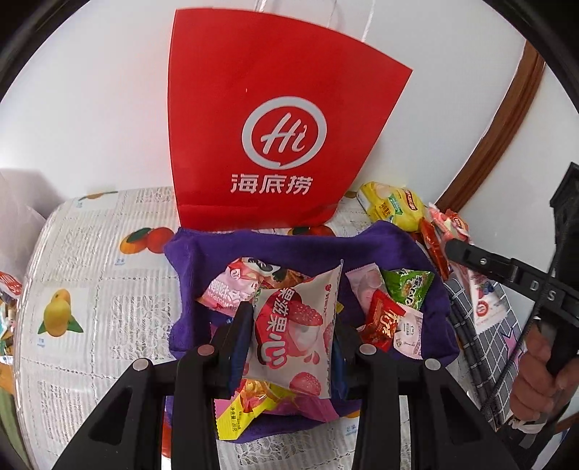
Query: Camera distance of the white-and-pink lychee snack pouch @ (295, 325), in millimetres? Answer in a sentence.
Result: Seen from the camera, the white-and-pink lychee snack pouch @ (295, 325) lies at a depth of 98 mm.
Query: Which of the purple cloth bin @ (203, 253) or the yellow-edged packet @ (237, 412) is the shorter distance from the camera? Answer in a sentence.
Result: Of the purple cloth bin @ (203, 253) and the yellow-edged packet @ (237, 412), the lower depth value goes to the yellow-edged packet.
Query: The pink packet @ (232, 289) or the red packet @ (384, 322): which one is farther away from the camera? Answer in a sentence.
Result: Of the pink packet @ (232, 289) and the red packet @ (384, 322), the more remote from the camera is the red packet.
